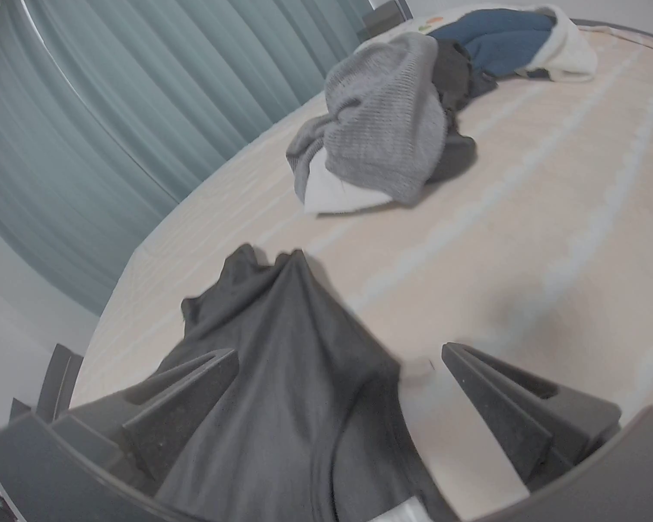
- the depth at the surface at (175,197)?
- 124.8 cm
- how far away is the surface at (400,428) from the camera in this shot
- 9.2 cm
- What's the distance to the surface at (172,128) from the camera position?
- 99.2 cm
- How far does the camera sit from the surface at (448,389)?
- 9.5 cm
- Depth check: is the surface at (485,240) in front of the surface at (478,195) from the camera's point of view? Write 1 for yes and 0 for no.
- 1
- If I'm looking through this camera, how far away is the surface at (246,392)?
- 14.8 cm
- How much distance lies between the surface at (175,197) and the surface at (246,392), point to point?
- 151.4 cm
